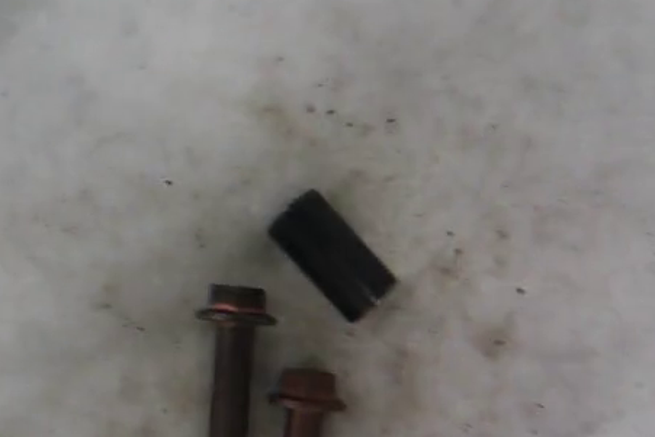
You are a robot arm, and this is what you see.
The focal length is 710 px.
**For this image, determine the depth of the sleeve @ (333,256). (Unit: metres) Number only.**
0.186

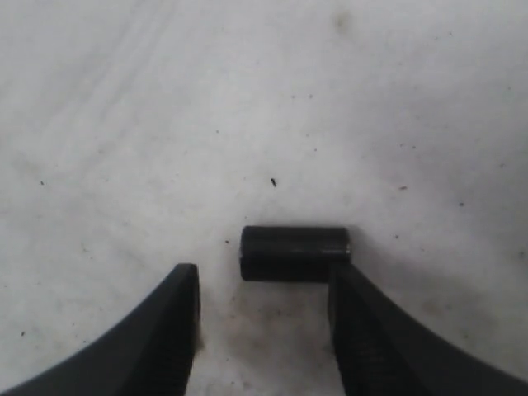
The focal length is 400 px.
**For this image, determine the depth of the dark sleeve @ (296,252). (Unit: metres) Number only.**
0.122

